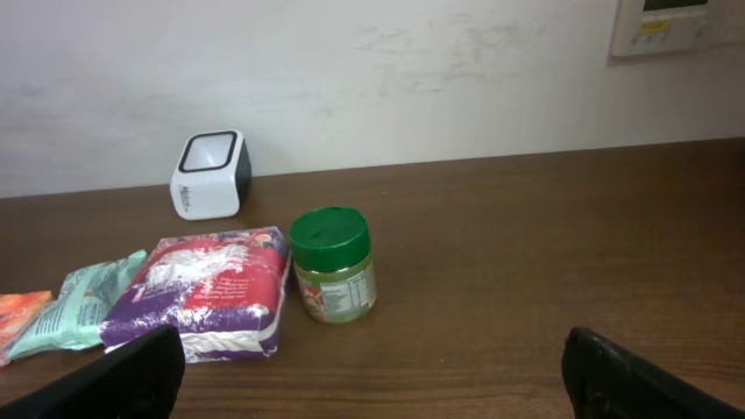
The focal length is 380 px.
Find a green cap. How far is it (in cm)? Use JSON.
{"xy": [330, 233], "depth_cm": 30.6}
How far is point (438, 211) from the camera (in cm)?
48.6
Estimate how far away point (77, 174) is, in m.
0.65
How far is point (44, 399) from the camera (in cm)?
6.0
